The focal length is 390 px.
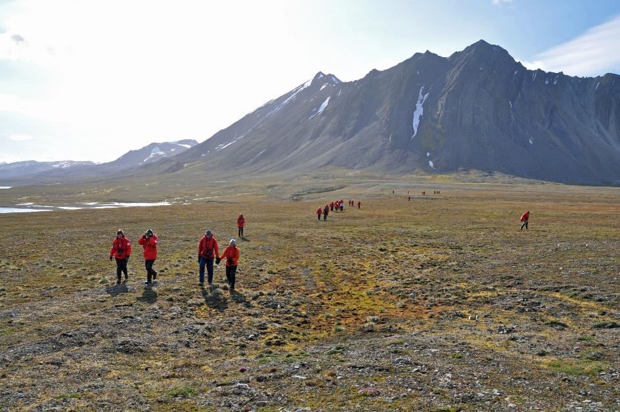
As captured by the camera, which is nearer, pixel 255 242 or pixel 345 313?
pixel 345 313

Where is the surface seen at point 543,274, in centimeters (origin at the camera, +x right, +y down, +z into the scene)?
(1322, 391, 2191)

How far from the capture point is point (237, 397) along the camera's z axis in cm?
931

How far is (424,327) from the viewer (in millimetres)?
14914

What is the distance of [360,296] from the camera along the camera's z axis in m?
19.7

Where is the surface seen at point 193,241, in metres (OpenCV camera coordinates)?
(-10.63, 3.24, 35.28)

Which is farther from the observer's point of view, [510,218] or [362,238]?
[510,218]

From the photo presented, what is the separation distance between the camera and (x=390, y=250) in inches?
1266

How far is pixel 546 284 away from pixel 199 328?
17.2 m

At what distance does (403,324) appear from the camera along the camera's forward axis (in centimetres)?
1544

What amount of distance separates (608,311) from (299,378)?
13.4m

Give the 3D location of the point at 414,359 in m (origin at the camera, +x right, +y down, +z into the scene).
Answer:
(3.06, 4.49, 11.36)

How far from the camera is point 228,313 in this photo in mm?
16312

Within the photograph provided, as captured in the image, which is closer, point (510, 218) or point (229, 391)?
point (229, 391)

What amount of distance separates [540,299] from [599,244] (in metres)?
17.6

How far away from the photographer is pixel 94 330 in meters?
13.4

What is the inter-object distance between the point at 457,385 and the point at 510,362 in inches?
99.4

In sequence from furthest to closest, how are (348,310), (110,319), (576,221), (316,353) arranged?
1. (576,221)
2. (348,310)
3. (110,319)
4. (316,353)

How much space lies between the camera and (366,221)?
5162cm

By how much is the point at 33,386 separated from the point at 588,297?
21.1m

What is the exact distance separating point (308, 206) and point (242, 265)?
5433cm

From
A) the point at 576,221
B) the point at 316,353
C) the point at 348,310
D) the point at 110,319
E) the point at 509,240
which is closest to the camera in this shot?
the point at 316,353

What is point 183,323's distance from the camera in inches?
583
